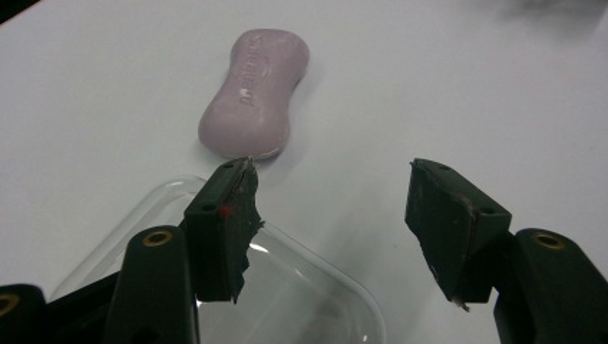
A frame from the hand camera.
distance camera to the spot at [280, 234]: 16.0 cm
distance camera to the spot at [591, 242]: 14.5 cm
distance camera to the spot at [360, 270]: 14.8 cm
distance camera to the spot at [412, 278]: 14.4 cm
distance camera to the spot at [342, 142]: 18.3 cm
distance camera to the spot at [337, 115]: 19.3 cm
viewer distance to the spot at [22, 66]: 24.5 cm
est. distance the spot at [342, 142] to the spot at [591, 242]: 12.9 cm
